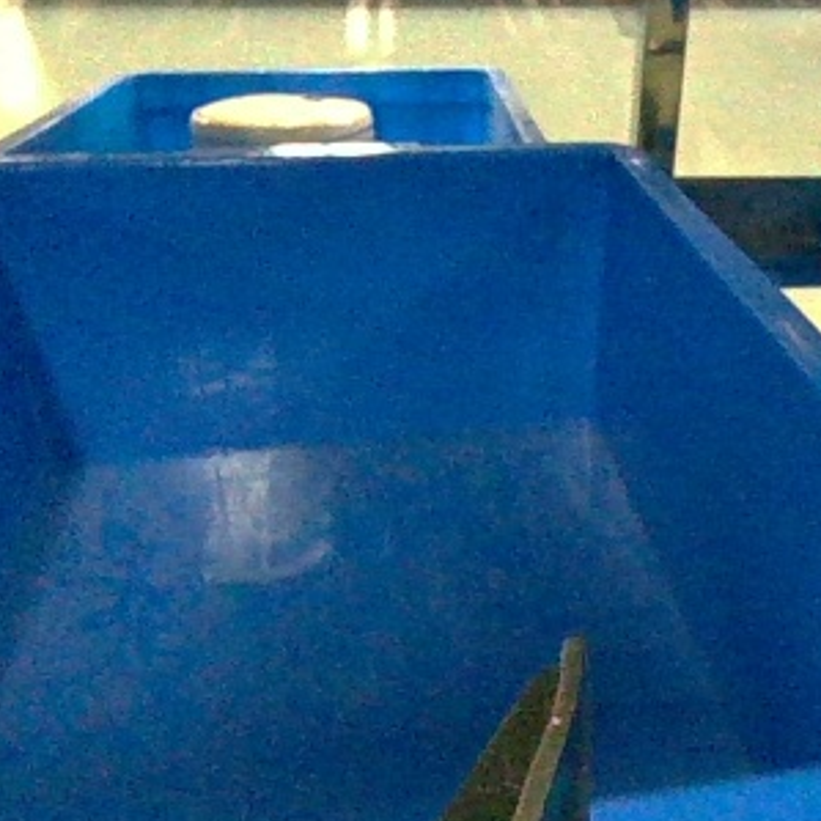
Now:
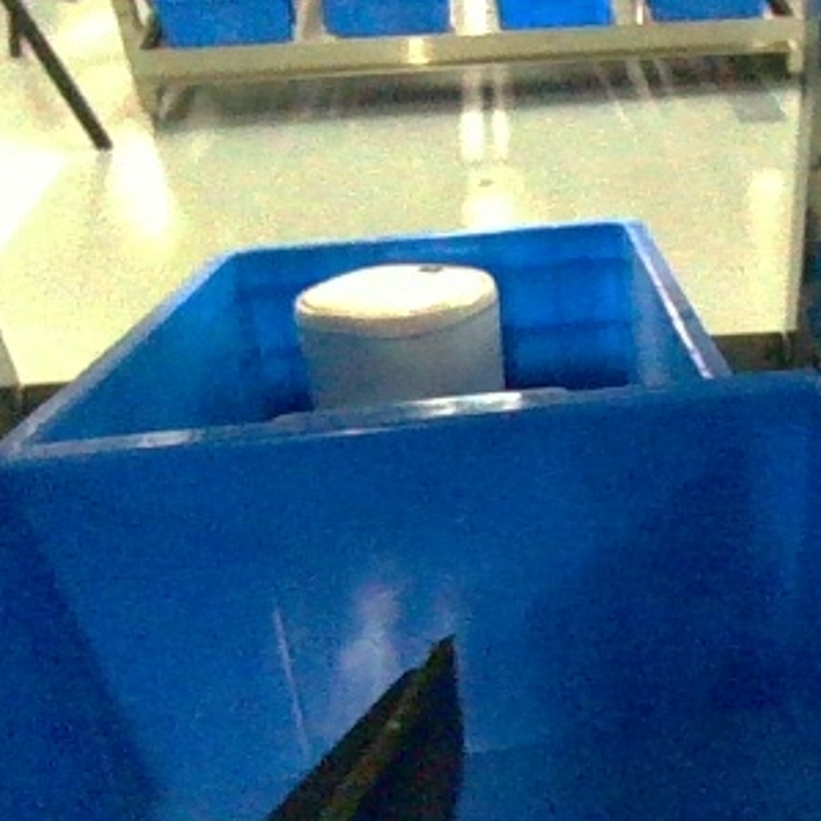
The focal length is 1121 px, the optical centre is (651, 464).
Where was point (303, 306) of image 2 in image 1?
[198, 117]
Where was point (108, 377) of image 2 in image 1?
[34, 141]
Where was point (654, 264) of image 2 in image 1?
[509, 99]
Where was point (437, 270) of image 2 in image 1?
[319, 99]
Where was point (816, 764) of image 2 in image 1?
[607, 450]
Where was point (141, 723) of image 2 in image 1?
[67, 399]
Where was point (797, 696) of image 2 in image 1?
[597, 404]
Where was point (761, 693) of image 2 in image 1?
[570, 405]
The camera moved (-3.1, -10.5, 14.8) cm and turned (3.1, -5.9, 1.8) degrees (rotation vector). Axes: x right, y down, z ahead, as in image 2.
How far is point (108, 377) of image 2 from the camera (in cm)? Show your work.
In image 1: (34, 141)
Lens distortion: small
Without the rotation = (34, 141) rotated by (-3.1, 5.9, -1.8) degrees = (176, 236)
Shift in y = 236 - 377 = -141 px
Pixels from centre = 236 - 464 = -228 px
Depth = (focal length * move down - pixels from centre * move ahead) / shift = (1121 * (-10.5) - (-228) * 14.8) / (-141) = (-11770.5 - (-3374.4)) / (-141) = -8396.1 / (-141) = 59.5 cm
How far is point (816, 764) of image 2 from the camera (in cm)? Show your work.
In image 1: (607, 450)
Lens distortion: small
Without the rotation = (607, 450) rotated by (-3.1, 5.9, -1.8) degrees = (723, 510)
Shift in y = 510 - 764 = -254 px
Pixels from centre = 510 - 464 = 46 px
Depth = (focal length * move down - pixels from centre * move ahead) / shift = (1121 * (-10.5) - 46 * 14.8) / (-254) = (-11770.5 - 680.8) / (-254) = -12451.3 / (-254) = 49.0 cm
